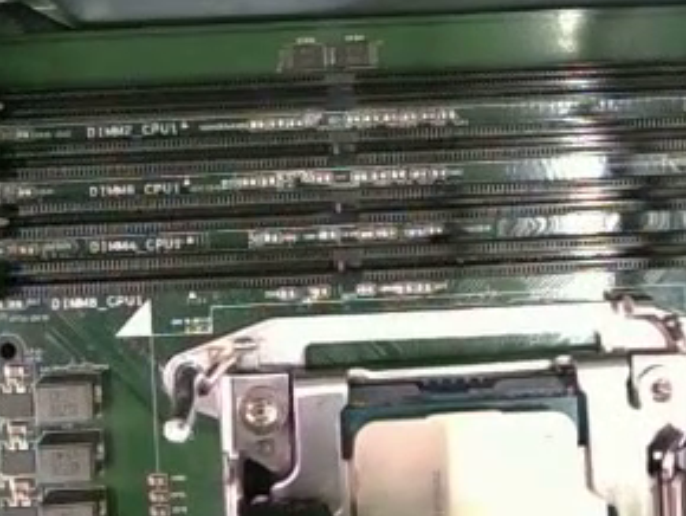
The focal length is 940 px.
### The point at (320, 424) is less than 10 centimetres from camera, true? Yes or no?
no

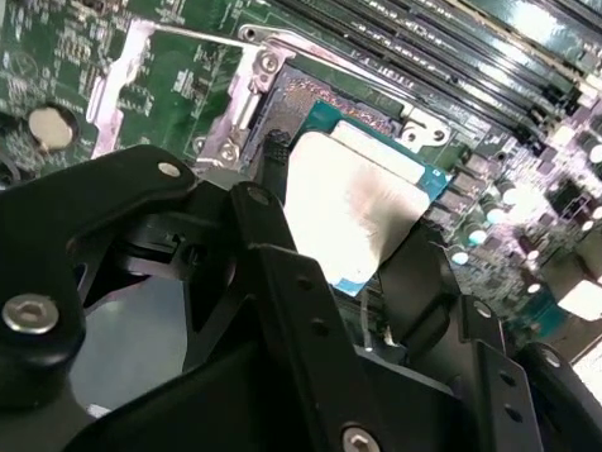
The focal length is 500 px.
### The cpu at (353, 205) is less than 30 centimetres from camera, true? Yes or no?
yes

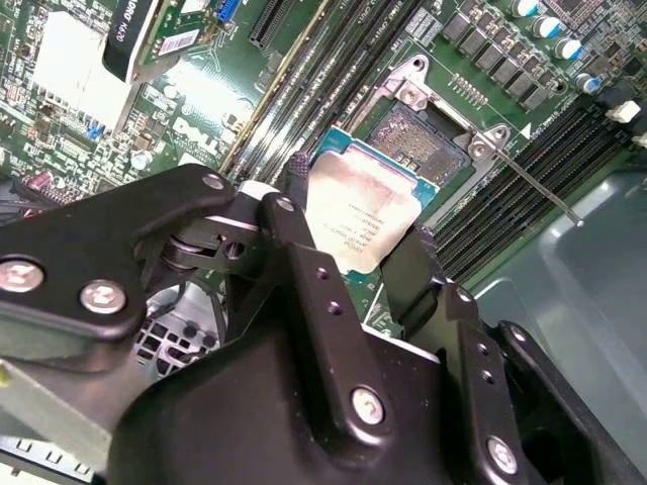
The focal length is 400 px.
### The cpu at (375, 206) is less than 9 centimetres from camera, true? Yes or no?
no

